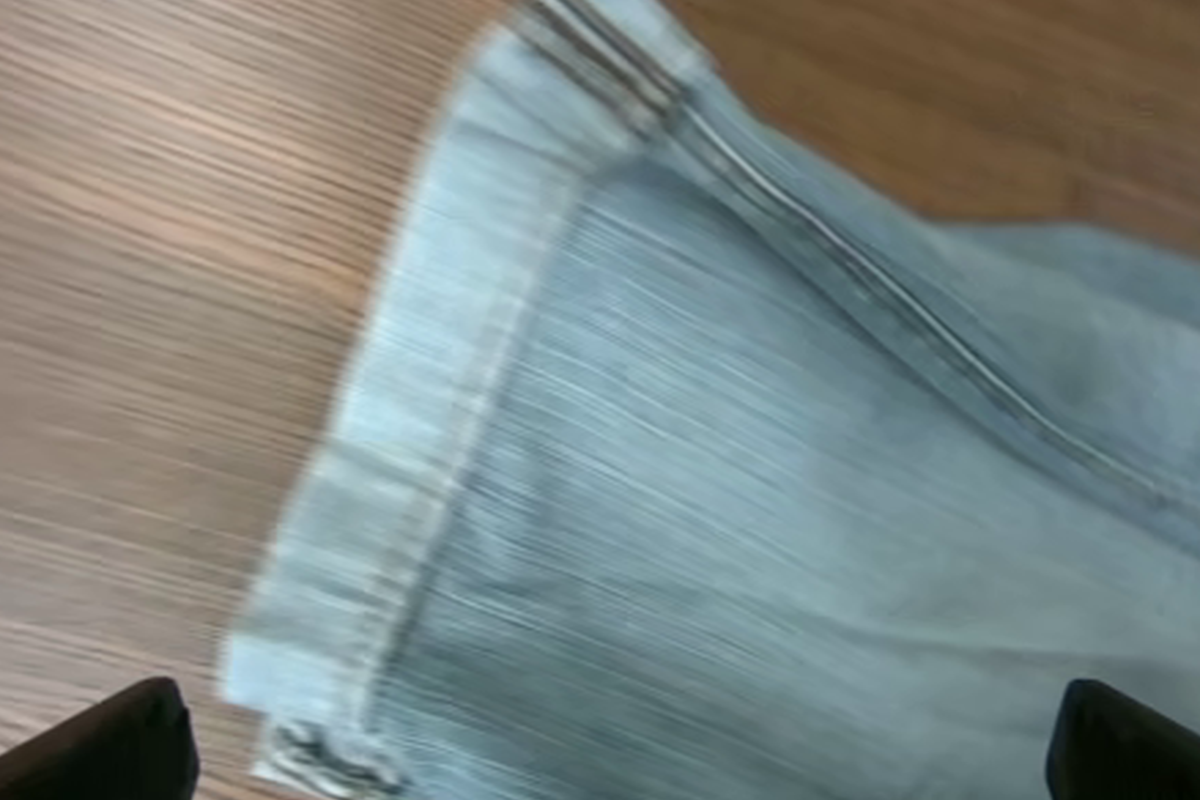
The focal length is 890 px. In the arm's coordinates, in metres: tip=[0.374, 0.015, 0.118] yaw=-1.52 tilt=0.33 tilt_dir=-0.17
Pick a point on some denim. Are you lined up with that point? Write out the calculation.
Denim: pixel (801, 467)
Going straight down, the gripper lands at: (585, 475)
Gap right in the image ≈ 0.055 m
Gap up in the image ≈ 0.001 m
Image right, in the arm's axes = (cos(yaw), sin(yaw)) = (cos(-1.52), sin(-1.52)) = (0.051, -0.999)
Image up, in the arm's axes = (-sin(yaw), cos(yaw)) = (0.999, 0.051)
Move = gap right × image right + gap up × image up = 0.055 × (0.051, -0.999) + 0.001 × (0.999, 0.051) = (0.004, -0.055) m
New position = tip + move = (0.374, 0.015) + (0.004, -0.055) = (0.378, -0.040) m
Distance to move = √(0.004² + (-0.055)²) = 0.055 m
Lined up (within 0.02 m)? 0.055 ≥ 0.02, so no
